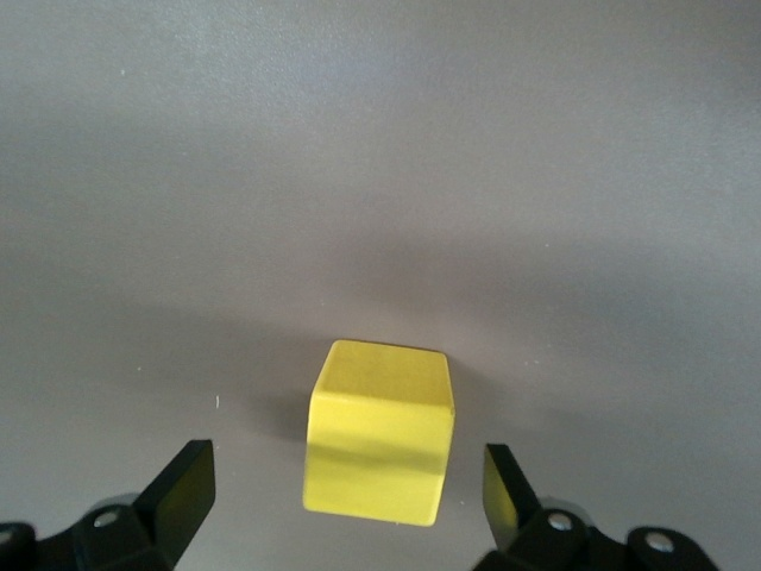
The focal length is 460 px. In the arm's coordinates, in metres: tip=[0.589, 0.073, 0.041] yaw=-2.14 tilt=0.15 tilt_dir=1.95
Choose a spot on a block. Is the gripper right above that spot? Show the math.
Block: pixel (382, 405)
Where the gripper would land: (353, 454)
Gap right in the picture ≈ 0.011 m
Gap up in the picture ≈ 0.022 m
Picture right, in the arm's axes = (cos(yaw), sin(yaw)) = (cos(-2.14), sin(-2.14)) = (-0.539, -0.842)
Picture up, in the arm's axes = (-sin(yaw), cos(yaw)) = (0.842, -0.539)
Move = gap right × picture right + gap up × picture up = 0.011 × (-0.539, -0.842) + 0.022 × (0.842, -0.539) = (0.013, -0.021) m
Goal = tip + move = (0.589, 0.073) + (0.013, -0.021) = (0.602, 0.052) m
Distance to move = √(0.013² + (-0.021)²) = 0.025 m
Lined up (within 0.02 m)? 0.025 ≥ 0.02, so no
